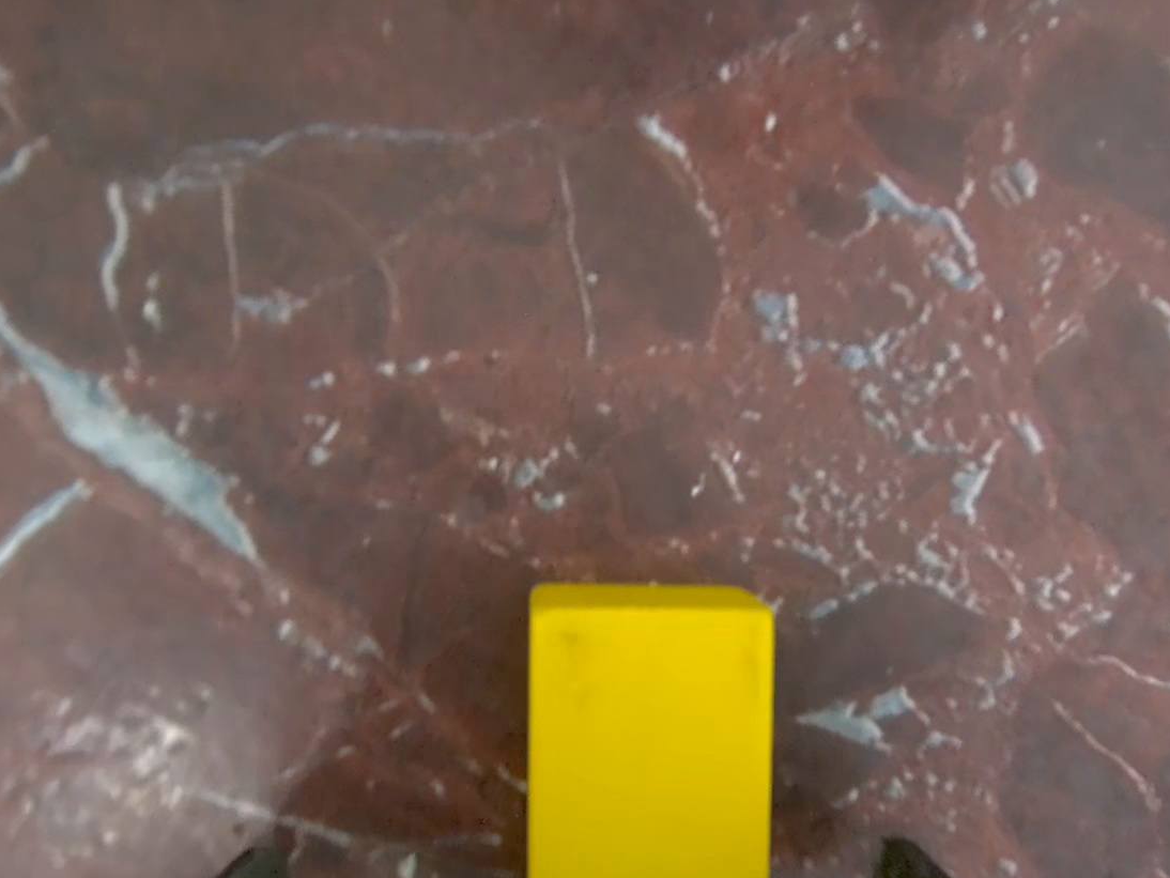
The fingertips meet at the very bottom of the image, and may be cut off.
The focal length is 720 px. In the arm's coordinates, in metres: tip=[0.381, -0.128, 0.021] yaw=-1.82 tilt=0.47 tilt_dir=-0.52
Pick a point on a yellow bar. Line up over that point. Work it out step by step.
Yellow bar: pixel (645, 661)
Spot straight below the gripper: (577, 874)
Offset right in the picture ≈ 0.007 m
Offset up in the picture ≈ 0.029 m
Picture right, in the arm's axes = (cos(yaw), sin(yaw)) = (cos(-1.82), sin(-1.82)) = (-0.247, -0.969)
Picture up, in the arm's axes = (-sin(yaw), cos(yaw)) = (0.969, -0.247)
Move = offset right * picture right + offset up * picture up = 0.007 * (-0.247, -0.969) + 0.029 * (0.969, -0.247) = (0.026, -0.014) m
Goal = tip + move = (0.381, -0.128) + (0.026, -0.014) = (0.407, -0.142) m
Distance to move = sqrt(0.026^2 + (-0.014)^2) = 0.030 m
Lined up before moving (within 0.02 m)? 0.030 >= 0.02, so no
